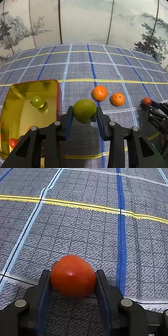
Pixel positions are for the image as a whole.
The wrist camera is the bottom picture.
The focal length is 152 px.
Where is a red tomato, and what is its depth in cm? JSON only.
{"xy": [72, 278], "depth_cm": 9.9}
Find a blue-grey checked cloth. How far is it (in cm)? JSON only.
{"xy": [123, 192], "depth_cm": 21.0}
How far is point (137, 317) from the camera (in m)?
0.062
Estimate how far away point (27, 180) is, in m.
0.235
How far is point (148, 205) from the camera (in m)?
0.191
